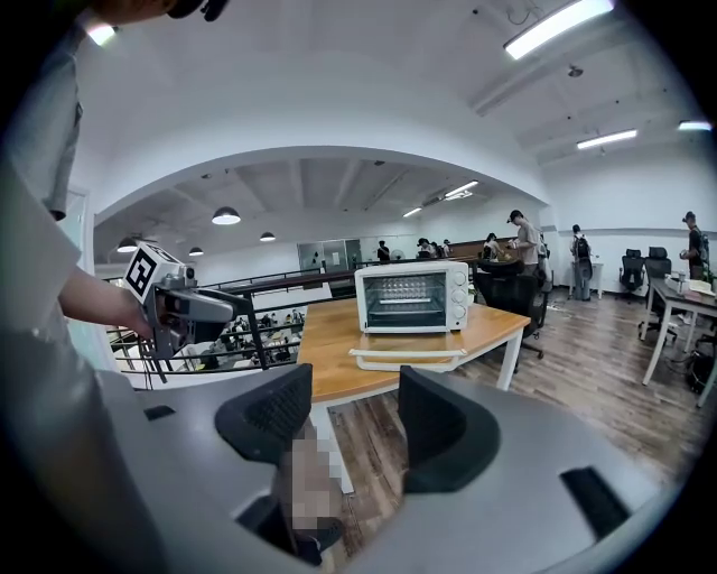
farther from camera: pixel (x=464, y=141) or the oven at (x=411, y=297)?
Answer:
Pixel (x=464, y=141).
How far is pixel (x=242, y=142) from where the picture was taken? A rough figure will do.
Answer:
Around 107 cm.
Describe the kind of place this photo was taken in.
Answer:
It is a large indoor workspace with white walls, a wood-look floor, desks and office chairs.
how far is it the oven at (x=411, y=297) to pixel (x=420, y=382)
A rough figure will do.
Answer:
Around 83 cm.
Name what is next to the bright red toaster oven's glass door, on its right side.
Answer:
Control knobs, but the toaster oven is white, not red.
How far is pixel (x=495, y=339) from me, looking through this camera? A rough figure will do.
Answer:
Around 52 cm.
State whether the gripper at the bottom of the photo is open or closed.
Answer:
The gripper is open, with a gap between its two jaws.
